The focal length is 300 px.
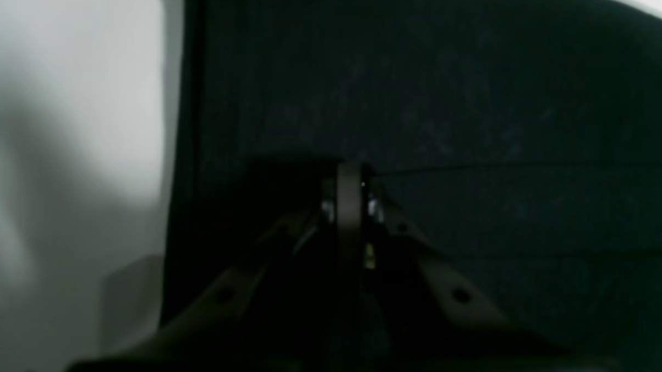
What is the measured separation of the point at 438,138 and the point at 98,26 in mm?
150

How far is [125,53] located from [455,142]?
0.143 meters

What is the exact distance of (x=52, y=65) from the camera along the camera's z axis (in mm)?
125

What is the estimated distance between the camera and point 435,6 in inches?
5.03

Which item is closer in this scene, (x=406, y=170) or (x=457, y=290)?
(x=457, y=290)

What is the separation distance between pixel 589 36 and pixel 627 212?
8.2 cm

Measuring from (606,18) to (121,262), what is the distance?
0.770 ft

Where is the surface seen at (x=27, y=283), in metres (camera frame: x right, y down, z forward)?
(-0.123, 0.040, 0.125)

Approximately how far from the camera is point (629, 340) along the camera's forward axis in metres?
0.122

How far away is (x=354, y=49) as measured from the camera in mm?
129

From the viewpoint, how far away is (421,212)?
124 mm

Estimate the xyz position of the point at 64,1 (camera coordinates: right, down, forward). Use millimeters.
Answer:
(-109, -76, 125)

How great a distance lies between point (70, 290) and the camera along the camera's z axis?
0.125 m

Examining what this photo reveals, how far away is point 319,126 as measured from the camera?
129 millimetres

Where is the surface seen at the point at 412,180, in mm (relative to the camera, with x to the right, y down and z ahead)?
(36, -2, 129)

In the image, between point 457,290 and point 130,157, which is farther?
point 130,157

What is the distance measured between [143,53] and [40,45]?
0.043m

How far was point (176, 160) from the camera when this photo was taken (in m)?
0.124

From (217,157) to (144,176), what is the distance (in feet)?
0.098

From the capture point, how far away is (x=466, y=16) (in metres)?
0.128
